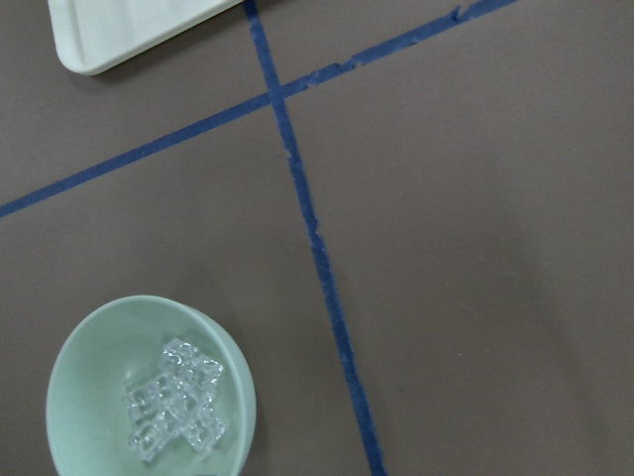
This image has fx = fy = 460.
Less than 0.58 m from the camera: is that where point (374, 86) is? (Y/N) Y.
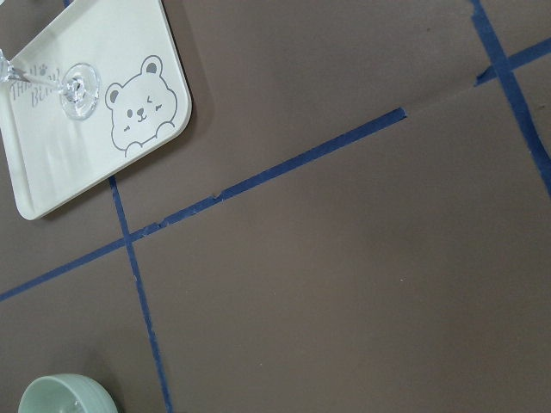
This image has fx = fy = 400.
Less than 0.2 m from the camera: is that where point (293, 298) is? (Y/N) N.
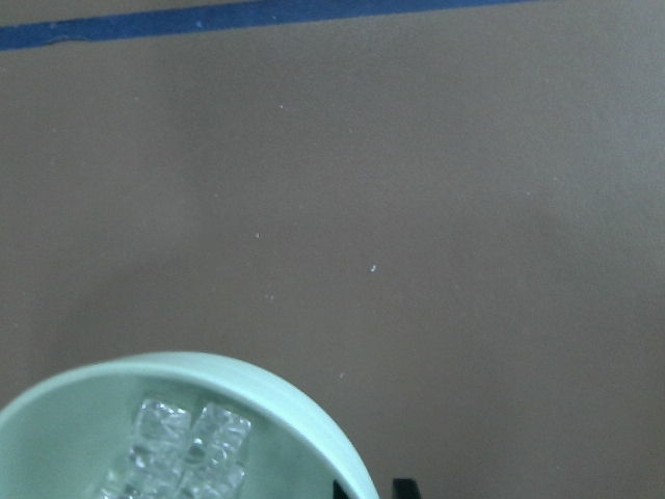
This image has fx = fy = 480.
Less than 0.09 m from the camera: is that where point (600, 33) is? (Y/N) N.
